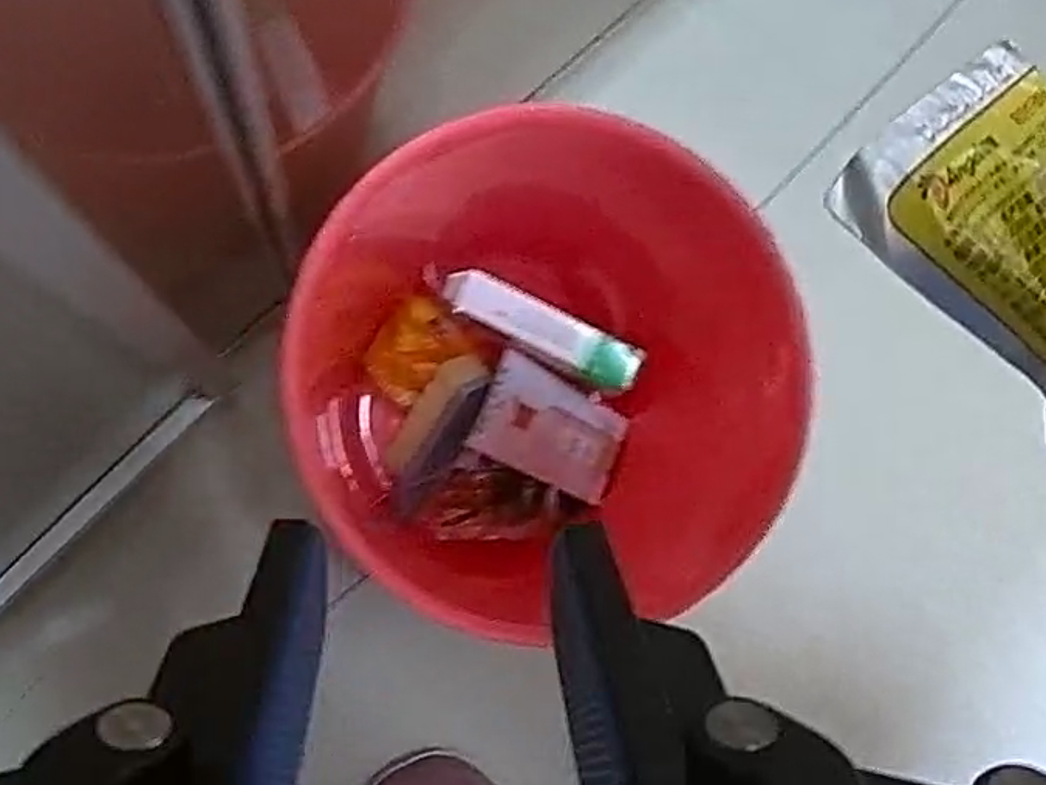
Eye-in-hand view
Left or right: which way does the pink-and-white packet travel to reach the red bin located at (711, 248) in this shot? Right
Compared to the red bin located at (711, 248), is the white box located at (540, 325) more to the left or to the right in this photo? Left
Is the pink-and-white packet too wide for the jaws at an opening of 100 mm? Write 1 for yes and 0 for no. 0
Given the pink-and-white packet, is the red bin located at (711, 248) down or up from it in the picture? Up
